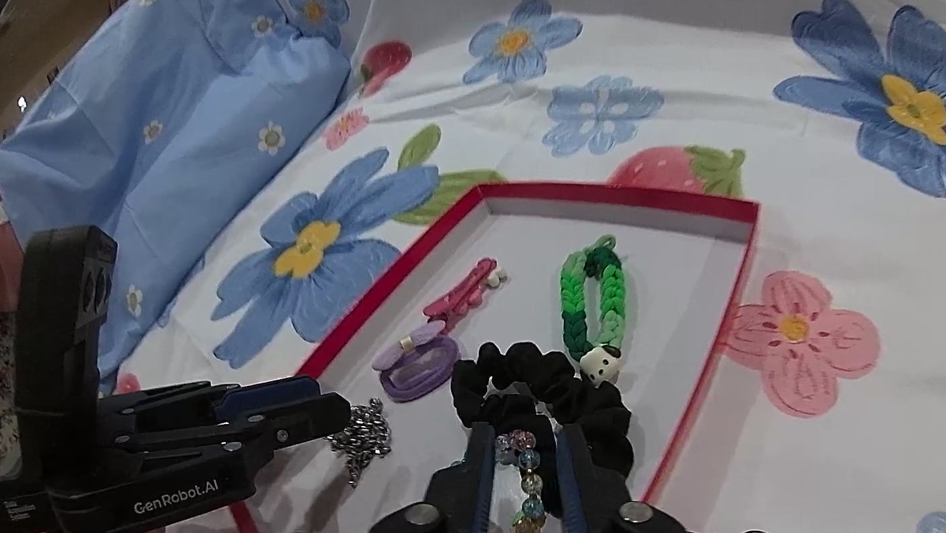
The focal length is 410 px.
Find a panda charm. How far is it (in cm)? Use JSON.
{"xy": [600, 366], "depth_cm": 17.5}
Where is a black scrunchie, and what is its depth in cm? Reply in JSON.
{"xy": [596, 408], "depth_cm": 15.6}
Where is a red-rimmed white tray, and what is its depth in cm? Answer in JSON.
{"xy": [681, 245], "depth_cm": 22.1}
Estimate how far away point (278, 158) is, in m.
0.506
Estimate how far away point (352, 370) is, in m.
0.251
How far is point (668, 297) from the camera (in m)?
0.203
